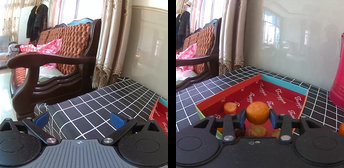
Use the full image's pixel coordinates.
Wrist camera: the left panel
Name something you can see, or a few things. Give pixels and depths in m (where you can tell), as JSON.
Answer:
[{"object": "wooden sofa", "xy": [54, 62], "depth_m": 0.507}, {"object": "box", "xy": [164, 116]}]

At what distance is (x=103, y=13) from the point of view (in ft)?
1.74

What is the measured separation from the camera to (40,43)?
5.131ft

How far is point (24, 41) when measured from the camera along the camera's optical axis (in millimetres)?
2034

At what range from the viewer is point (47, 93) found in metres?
0.57

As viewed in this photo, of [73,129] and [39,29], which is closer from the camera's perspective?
[73,129]

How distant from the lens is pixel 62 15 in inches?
54.04

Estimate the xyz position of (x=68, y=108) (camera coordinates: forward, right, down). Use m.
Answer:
(0.262, -0.043, 0.069)

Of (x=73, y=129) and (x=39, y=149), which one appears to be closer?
(x=39, y=149)

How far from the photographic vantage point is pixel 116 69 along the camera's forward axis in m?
0.61

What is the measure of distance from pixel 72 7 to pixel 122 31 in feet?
3.72

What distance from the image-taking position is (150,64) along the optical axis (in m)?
0.50

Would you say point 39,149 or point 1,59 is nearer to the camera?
point 39,149

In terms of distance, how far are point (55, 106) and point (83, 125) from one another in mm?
100

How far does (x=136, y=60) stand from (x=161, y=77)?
0.684 ft

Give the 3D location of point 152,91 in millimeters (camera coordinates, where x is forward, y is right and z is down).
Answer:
(467, 407, 41)

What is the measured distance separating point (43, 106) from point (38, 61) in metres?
0.27

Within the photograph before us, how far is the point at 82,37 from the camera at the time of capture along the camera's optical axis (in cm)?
72.1
